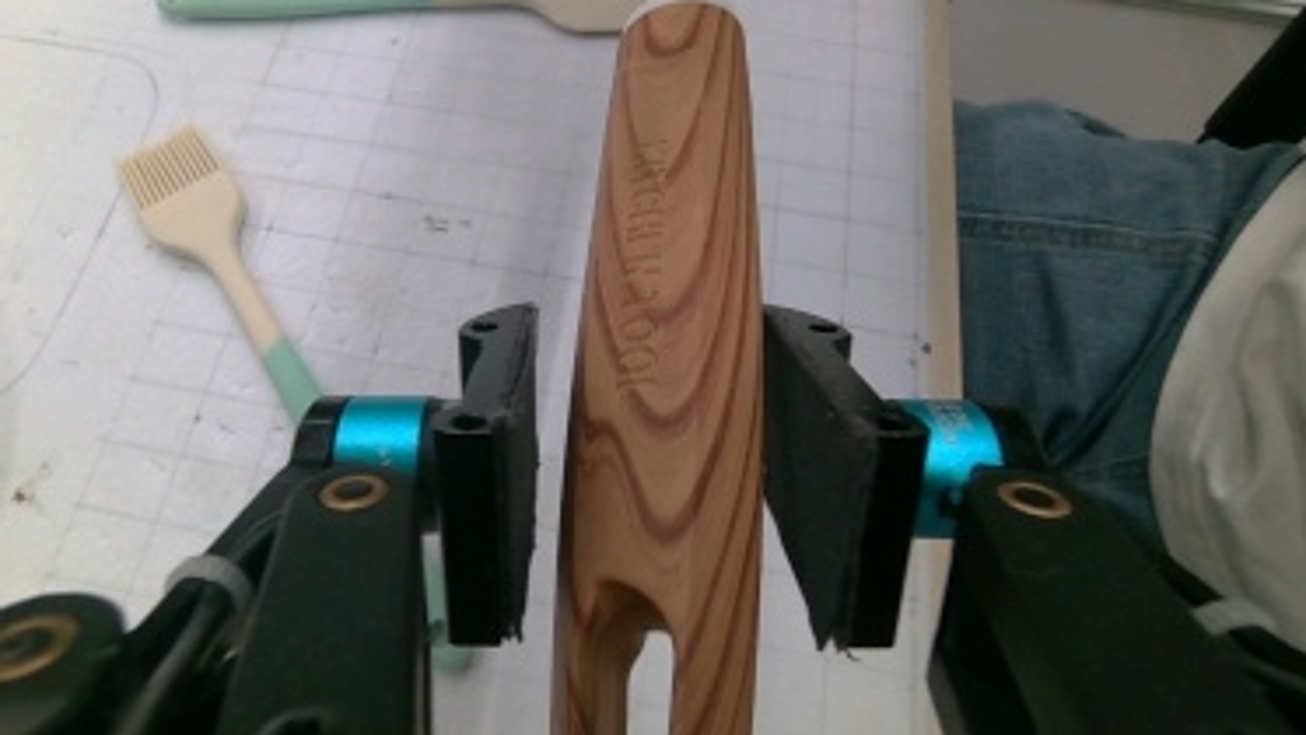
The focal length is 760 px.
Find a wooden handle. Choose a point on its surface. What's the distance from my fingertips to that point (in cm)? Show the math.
Where the fingertips would meet: pixel (645, 374), depth: about 11.2 cm
Wooden handle: pixel (660, 533), depth: about 7.9 cm
Ahead = object depth - fingertip depth = 7.9 - 11.2 = -3.3 cm
Right of the fingertips: about -0.2 cm
Down from the fingertips: about 1.5 cm
Total distance = sqrt(ahead^2 + right^2 + down^2) = sqrt((-3.3)^2 + (-0.2)^2 + 1.5^2) = 3.6 cm
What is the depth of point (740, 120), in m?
0.097
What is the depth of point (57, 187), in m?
0.259
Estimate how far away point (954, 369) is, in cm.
23.4
